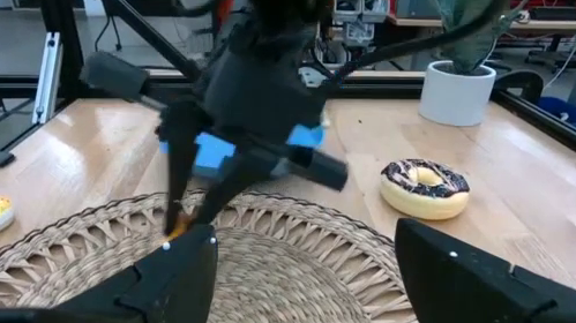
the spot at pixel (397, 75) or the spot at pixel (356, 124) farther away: the spot at pixel (397, 75)
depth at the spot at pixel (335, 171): 25.1cm
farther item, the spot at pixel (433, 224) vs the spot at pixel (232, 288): the spot at pixel (433, 224)
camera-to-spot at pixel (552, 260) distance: 30.9cm
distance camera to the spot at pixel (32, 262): 27.6cm
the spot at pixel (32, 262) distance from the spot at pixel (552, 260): 41.1cm
